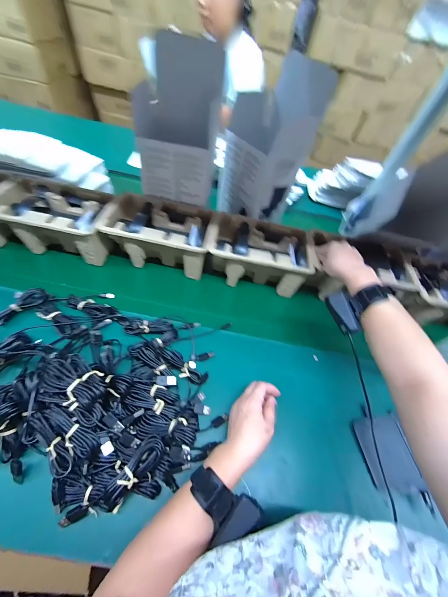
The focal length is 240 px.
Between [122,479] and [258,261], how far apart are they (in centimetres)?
41.5

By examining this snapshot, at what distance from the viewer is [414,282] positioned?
51.6 centimetres

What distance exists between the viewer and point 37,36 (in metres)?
1.253

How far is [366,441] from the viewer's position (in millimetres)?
407

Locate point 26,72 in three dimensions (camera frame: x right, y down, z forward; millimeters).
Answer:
(-1336, -1532, 1633)

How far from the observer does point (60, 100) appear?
1572mm

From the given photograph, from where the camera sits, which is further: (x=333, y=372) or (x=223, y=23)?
(x=223, y=23)

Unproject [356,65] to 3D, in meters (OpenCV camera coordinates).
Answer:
(0.733, -1.287, 1.332)

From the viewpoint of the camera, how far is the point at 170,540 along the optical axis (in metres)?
0.273

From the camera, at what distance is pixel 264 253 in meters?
0.514

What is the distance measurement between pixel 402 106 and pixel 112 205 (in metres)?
1.844

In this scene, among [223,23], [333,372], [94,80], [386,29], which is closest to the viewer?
[333,372]

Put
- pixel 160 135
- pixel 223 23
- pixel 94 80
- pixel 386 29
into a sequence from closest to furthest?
1. pixel 160 135
2. pixel 223 23
3. pixel 386 29
4. pixel 94 80

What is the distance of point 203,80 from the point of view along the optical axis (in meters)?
0.491

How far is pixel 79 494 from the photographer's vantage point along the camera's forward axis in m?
0.316

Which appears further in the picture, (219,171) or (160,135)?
(219,171)

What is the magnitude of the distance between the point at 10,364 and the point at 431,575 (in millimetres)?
553

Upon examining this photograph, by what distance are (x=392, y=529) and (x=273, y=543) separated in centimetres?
11.2

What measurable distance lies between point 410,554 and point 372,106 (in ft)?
6.901

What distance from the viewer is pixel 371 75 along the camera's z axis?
1.388 m

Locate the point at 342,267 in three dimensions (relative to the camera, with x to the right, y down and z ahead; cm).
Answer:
(21.4, -5.5, 43.6)

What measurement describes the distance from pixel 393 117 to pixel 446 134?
0.312 m

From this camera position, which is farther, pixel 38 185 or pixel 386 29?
pixel 386 29
